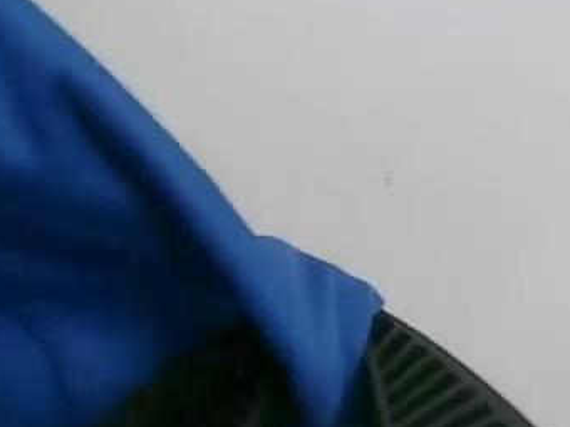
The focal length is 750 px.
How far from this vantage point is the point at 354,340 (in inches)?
4.74

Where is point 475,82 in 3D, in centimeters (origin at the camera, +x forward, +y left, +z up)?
(30.9, -8.0, 5.5)

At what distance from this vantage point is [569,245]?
315 millimetres

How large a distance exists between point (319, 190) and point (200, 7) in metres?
0.093

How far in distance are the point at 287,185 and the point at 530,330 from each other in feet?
0.407

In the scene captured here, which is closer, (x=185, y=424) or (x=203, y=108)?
(x=185, y=424)

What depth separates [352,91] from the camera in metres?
0.321

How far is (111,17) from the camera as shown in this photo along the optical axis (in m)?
0.328

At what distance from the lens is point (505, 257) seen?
1.050 ft

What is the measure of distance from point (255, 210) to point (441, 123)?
0.088 metres

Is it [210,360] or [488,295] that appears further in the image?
[488,295]

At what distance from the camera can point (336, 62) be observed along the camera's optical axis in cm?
32.1

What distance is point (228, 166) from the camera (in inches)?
12.89

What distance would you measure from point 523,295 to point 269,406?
236 millimetres

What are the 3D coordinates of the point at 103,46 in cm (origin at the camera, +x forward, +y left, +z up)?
(32.7, 7.6, 7.1)

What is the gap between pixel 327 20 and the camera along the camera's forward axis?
319mm

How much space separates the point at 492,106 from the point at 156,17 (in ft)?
0.483

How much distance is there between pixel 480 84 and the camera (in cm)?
30.9

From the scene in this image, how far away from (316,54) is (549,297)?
5.76 inches

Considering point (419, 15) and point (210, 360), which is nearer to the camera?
point (210, 360)

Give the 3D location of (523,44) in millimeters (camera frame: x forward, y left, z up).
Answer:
(304, -100, 71)
